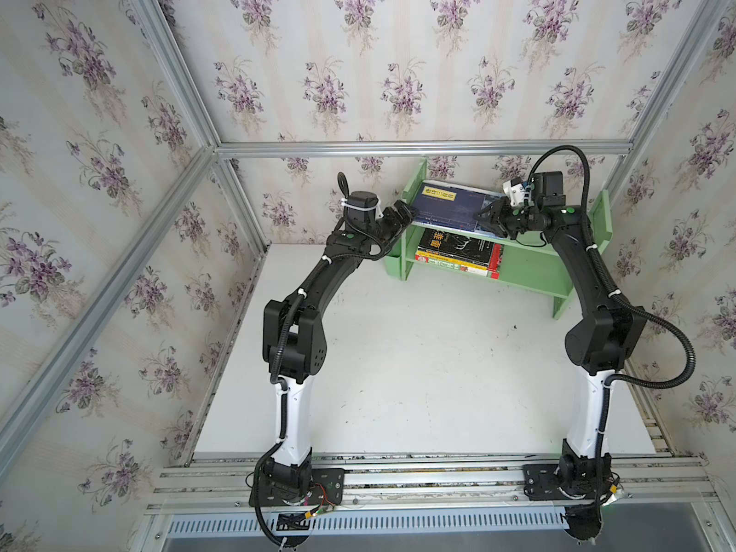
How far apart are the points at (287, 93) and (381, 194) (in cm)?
38.7
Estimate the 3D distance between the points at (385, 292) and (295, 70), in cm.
67.2
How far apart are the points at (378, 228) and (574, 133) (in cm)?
66.4
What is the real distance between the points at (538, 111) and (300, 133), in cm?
69.9
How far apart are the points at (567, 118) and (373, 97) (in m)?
0.556
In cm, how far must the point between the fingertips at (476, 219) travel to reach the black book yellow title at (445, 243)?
14.2
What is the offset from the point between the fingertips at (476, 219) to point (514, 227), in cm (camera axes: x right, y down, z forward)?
7.0, 3.7, -9.5
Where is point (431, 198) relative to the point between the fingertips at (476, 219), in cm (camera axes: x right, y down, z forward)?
-11.5, -6.8, 5.9
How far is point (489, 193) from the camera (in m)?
0.987
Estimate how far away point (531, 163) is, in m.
1.069
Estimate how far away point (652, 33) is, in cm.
80.1
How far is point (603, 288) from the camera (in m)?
0.572
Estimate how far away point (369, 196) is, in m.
0.746
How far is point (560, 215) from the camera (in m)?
0.656
